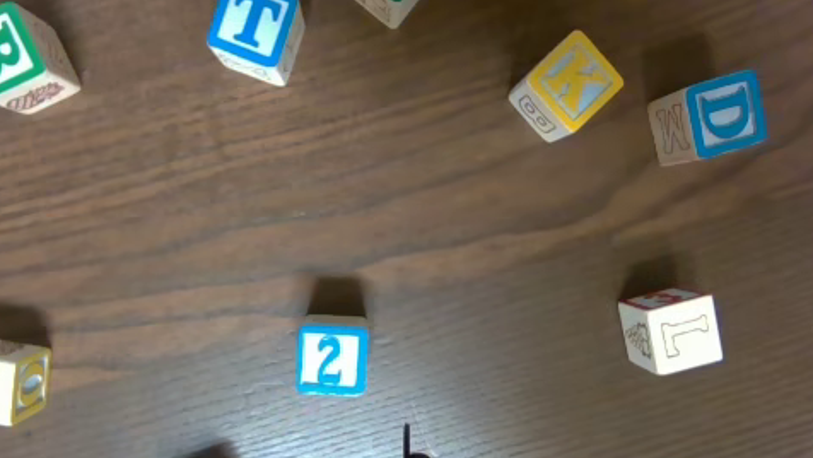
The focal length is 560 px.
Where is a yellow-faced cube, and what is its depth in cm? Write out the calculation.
Pixel: (573, 82)
Edge pixels: (542, 63), (591, 115)
Size in pixels = sqrt((591 - 542)^2 + (115 - 63)^2) = 71 px
Real size ≈ 2.9 cm
Distance = focal length * real size / size in pixels = 560 * 2.9 / 71 = 22.9 cm
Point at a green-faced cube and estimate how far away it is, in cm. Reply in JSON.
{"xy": [7, 46], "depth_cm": 21.7}
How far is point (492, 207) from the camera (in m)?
0.261
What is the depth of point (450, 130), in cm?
25.5
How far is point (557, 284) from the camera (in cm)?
26.6
